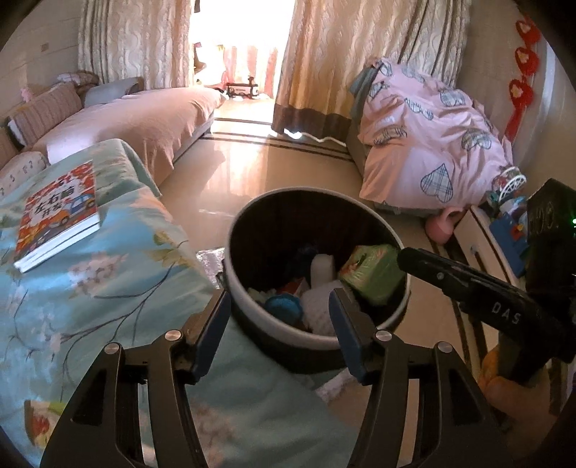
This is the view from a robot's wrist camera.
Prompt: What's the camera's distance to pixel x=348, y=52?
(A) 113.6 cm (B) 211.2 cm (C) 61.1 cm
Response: A

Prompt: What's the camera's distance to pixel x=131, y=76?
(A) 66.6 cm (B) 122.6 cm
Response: B

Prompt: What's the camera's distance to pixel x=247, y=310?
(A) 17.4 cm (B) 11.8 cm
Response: A

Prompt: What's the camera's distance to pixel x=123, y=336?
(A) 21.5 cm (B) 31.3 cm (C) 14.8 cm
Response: C

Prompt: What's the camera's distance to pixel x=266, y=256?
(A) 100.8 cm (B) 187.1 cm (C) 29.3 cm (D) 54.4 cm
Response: C

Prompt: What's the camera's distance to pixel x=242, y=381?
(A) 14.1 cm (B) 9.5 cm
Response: A

